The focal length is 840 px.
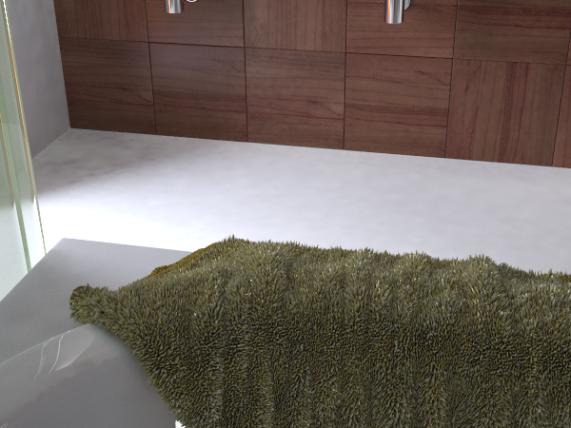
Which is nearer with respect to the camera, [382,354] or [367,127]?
[382,354]

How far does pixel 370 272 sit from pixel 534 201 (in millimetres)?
1428

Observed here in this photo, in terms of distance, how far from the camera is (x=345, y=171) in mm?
2533

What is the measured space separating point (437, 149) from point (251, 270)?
1678 millimetres

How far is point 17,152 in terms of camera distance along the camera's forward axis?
1.13 m

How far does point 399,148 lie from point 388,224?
1.54ft

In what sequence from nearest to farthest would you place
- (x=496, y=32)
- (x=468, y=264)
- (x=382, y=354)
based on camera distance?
(x=382, y=354)
(x=468, y=264)
(x=496, y=32)

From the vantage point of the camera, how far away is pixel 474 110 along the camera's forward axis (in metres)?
2.52

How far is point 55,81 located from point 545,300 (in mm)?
2122

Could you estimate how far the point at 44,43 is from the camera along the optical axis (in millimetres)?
2642

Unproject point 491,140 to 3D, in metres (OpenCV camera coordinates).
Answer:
(0.62, -0.22, 2.55)

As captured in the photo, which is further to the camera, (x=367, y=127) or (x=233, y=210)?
(x=367, y=127)

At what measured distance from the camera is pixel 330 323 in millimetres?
966

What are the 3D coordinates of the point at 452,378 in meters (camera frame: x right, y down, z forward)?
(0.19, 0.18, 0.95)

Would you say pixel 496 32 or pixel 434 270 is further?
pixel 496 32

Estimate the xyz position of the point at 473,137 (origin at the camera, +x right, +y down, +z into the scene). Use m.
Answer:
(0.57, -0.23, 2.56)

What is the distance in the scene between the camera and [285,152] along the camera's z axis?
2665 mm

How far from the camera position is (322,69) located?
2569 mm

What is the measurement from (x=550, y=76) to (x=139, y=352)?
1.83 metres

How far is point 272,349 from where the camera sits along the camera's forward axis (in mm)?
965

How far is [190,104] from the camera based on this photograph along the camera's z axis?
2.73 m

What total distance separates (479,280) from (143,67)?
75.2 inches

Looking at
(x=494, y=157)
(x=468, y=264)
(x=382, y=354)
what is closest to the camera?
(x=382, y=354)
